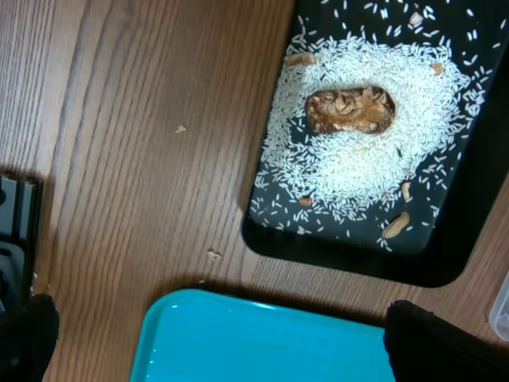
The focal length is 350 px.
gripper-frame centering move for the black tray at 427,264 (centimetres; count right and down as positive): (18.4, 12.1)
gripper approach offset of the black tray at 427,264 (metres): 0.176
